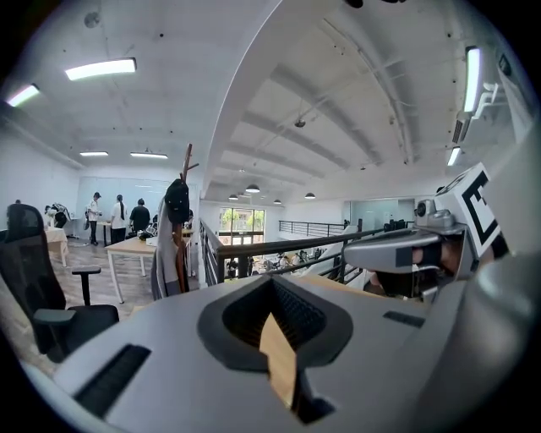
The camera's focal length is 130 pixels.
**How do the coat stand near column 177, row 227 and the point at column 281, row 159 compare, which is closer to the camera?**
the coat stand near column 177, row 227

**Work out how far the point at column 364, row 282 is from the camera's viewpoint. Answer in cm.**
about 155.6cm

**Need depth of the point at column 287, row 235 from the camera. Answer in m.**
about 6.321m

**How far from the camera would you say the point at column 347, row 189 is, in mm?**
about 5223mm

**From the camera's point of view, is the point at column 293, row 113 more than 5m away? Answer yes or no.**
no

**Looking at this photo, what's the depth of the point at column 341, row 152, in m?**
about 4.097m

